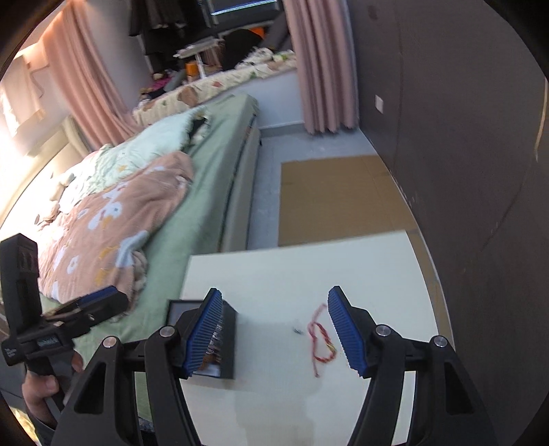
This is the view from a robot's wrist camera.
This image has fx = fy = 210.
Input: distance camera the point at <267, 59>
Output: around 125.0 cm
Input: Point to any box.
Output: <228, 343>
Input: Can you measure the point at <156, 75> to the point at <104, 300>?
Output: around 280.6 cm
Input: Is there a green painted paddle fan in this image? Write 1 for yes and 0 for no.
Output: 0
